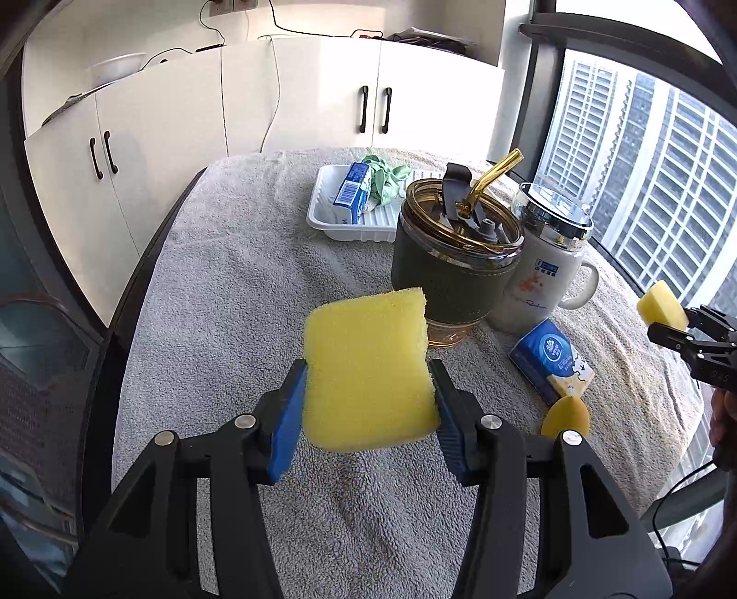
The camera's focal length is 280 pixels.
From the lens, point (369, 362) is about 10.9 cm away.
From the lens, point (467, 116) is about 66.8 cm away.
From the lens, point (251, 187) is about 41.9 cm away.
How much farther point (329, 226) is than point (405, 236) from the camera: 11.1 cm.
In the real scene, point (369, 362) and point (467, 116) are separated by 83.1 cm, point to point.
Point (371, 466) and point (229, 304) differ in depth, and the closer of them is point (371, 466).
